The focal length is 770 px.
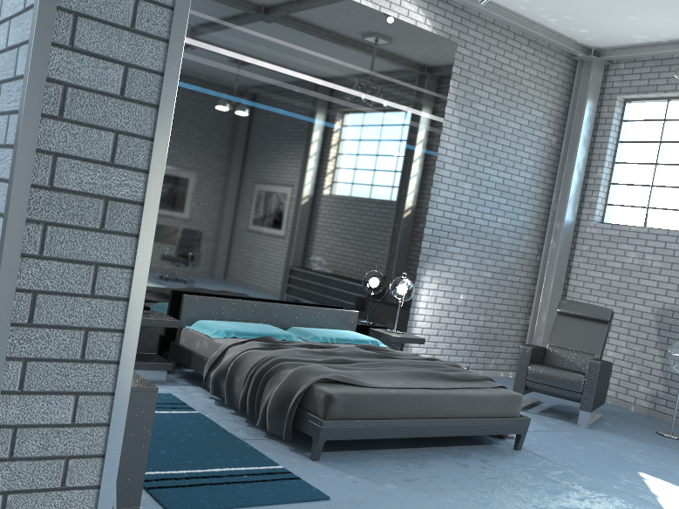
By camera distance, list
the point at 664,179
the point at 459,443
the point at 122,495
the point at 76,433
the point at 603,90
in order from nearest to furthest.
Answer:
the point at 76,433
the point at 122,495
the point at 459,443
the point at 664,179
the point at 603,90

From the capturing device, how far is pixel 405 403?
5.02 meters

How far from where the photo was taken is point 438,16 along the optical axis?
7.97 m

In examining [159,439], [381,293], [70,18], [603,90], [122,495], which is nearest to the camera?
[70,18]

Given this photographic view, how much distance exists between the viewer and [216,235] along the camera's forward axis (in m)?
6.66

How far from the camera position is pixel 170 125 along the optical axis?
1.74 m

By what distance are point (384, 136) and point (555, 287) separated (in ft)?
9.94

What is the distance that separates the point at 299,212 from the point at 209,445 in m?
3.00

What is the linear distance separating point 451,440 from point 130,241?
4.41 metres

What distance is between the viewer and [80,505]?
1.72 m

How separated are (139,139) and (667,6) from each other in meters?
6.94

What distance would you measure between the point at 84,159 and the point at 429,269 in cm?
687

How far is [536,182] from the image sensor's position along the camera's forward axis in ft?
30.0

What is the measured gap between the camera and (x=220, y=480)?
3.98m

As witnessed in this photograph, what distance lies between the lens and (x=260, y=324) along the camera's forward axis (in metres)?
6.61

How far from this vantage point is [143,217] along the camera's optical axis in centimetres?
173

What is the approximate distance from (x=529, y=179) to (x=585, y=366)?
2.52 metres

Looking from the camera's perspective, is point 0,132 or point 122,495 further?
point 122,495

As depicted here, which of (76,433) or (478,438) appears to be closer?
(76,433)

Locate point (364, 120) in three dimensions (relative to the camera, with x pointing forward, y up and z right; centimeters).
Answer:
(741, 127, 24)

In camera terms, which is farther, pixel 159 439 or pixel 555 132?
pixel 555 132

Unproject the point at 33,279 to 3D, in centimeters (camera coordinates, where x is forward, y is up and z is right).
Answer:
(161, -5, -63)

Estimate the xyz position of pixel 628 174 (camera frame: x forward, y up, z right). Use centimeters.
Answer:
(901, 93, 337)
